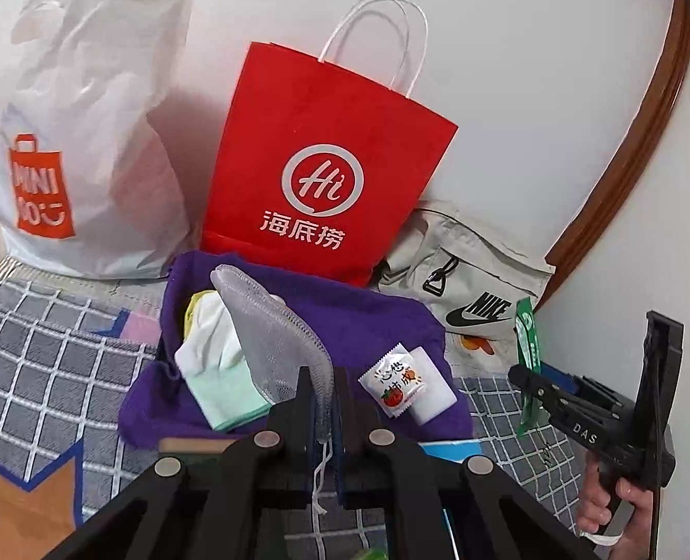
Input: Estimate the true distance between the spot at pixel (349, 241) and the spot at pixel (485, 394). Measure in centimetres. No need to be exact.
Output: 31 centimetres
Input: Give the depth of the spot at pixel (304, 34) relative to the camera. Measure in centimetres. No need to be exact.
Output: 30 centimetres
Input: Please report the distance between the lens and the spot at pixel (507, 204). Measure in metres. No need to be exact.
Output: 0.54 metres
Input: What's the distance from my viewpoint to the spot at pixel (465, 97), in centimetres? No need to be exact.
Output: 39 centimetres
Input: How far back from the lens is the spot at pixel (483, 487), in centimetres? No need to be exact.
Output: 6 centimetres
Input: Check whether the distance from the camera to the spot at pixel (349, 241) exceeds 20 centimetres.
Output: yes
